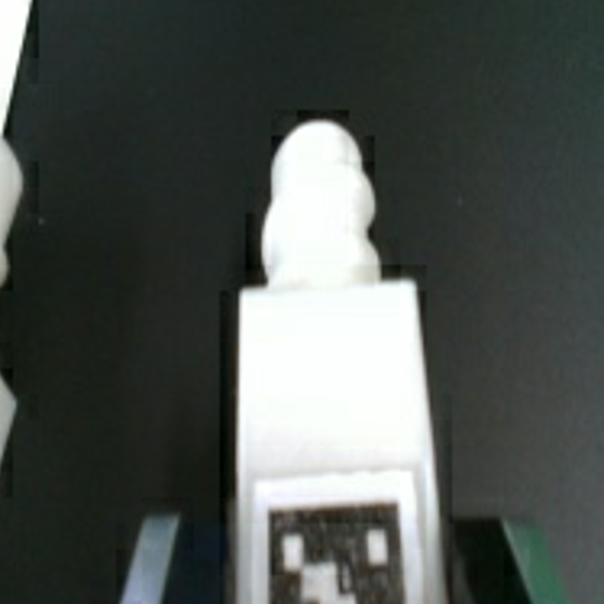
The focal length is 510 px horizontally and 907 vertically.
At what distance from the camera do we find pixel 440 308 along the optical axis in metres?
0.120

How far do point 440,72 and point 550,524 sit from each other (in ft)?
0.236

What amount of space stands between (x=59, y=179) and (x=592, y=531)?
0.131m

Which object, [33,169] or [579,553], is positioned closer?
[579,553]

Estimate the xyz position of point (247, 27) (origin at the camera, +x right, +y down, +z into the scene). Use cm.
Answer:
(-1.6, -4.4, 14.5)

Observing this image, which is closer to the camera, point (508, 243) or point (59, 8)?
point (508, 243)

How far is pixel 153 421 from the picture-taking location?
11.2 centimetres

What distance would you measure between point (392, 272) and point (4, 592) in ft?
0.298

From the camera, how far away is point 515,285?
123 mm

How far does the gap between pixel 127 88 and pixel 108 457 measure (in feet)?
0.194

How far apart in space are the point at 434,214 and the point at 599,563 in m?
0.055

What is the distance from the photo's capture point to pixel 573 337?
0.119 metres

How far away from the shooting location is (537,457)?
0.111 m

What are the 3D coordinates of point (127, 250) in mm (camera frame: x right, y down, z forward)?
(-42, -7, 124)

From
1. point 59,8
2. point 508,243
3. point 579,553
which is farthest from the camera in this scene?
point 59,8

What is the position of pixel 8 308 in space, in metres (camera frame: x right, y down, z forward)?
(-0.068, 0.001, 0.119)

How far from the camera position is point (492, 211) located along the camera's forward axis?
12.8 centimetres

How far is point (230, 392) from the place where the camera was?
0.114 metres

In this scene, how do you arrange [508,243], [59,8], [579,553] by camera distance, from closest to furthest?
[579,553] < [508,243] < [59,8]

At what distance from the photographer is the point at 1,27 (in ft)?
0.468

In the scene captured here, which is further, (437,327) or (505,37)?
(505,37)

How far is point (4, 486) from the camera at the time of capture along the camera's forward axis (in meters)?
0.107

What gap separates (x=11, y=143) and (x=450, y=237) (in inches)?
4.45
